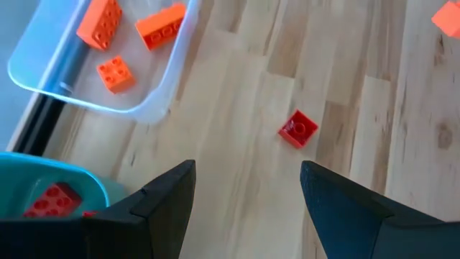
Which side of the red block at (x=299, y=129) do I put my fingers on to slide it closer to the gripper, left or right, in the camera view?
Answer:
right
Viewing this photo upside down, on which side of the orange brick at (x=159, y=27) does the red block at (x=299, y=129) appear: left or right?
Answer:
left
Which way, left or right, should you tell someone standing in front of the camera and facing it to turn so the orange brick at (x=159, y=27) is straight ahead?
Answer:
right
